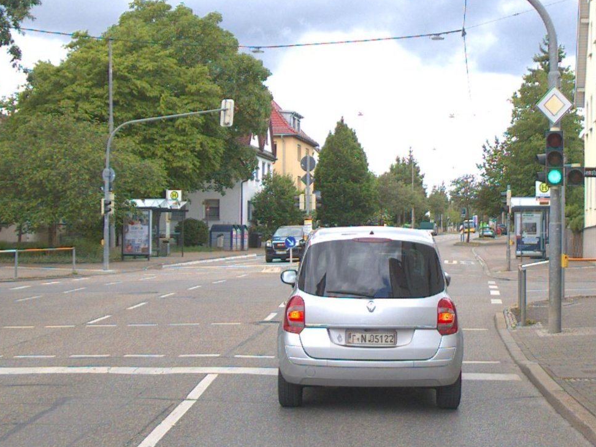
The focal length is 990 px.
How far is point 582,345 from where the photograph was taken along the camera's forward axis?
13.3m

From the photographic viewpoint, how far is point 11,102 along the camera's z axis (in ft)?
215

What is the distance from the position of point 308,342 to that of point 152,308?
12.7m

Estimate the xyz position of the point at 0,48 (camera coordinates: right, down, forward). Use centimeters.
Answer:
(-684, -386, 2348)

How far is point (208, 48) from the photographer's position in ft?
204

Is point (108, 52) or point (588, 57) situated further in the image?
point (108, 52)

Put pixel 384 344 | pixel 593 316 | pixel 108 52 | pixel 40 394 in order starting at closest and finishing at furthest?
pixel 384 344, pixel 40 394, pixel 593 316, pixel 108 52

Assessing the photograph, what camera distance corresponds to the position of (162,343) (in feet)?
45.7

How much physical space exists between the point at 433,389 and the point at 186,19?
5871 cm

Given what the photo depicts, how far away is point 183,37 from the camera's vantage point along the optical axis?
6295 centimetres

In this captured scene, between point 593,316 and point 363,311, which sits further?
point 593,316

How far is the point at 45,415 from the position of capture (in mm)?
8489

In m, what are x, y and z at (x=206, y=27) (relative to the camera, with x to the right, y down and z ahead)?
(-5.68, -11.70, 62.53)

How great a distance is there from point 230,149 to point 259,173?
14090 mm

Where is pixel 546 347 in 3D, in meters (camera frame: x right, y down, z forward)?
(3.35, 1.60, 13.16)

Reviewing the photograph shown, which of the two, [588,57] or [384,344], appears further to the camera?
[588,57]

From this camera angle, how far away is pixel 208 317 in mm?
17909

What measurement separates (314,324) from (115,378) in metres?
3.23

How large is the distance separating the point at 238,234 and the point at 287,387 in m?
56.5

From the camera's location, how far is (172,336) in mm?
14801

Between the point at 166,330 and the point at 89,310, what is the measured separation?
508 cm

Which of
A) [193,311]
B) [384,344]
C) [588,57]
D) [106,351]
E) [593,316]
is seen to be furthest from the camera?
[588,57]

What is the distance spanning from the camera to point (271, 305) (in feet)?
68.0
